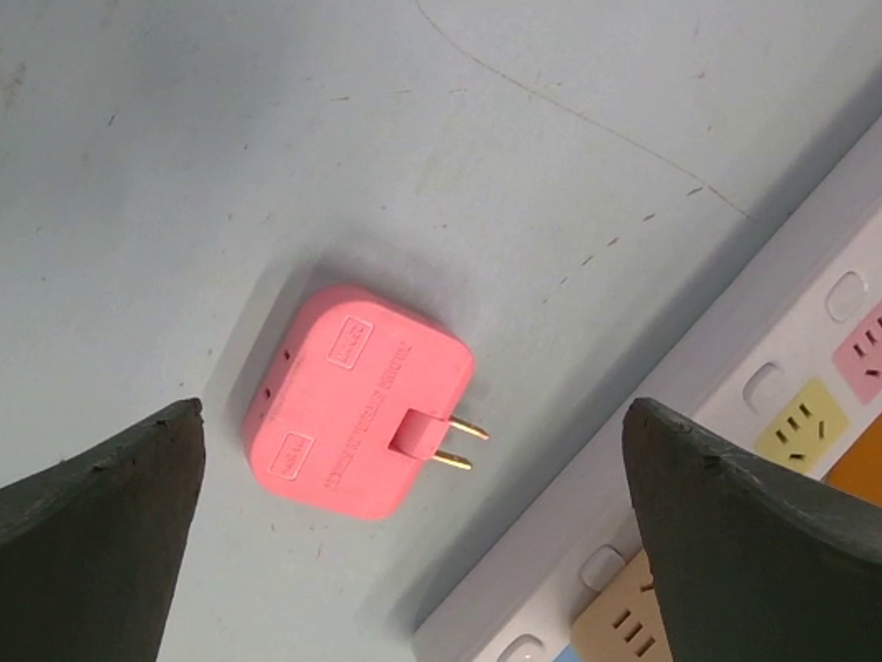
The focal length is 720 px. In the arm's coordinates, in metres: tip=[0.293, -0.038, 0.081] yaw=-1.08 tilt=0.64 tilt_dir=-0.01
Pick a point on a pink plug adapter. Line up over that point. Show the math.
Pink plug adapter: pixel (348, 422)
Spot straight below the gripper: (345, 334)
Gap right in the image ~ 0.000 m
Gap up in the image ~ -0.027 m
Image right, in the arm's axes = (cos(yaw), sin(yaw)) = (cos(-1.08), sin(-1.08)) = (0.471, -0.882)
Image up, in the arm's axes = (-sin(yaw), cos(yaw)) = (0.882, 0.471)
Move = gap right * image right + gap up * image up = 0.000 * (0.471, -0.882) + (-0.027) * (0.882, 0.471) = (-0.024, -0.013) m
Target = tip + move = (0.293, -0.038) + (-0.024, -0.013) = (0.269, -0.051) m
Distance to move = sqrt((-0.024)**2 + (-0.013)**2) = 0.027 m
Lined up before the move (within 0.02 m)? 0.027 >= 0.02, so no
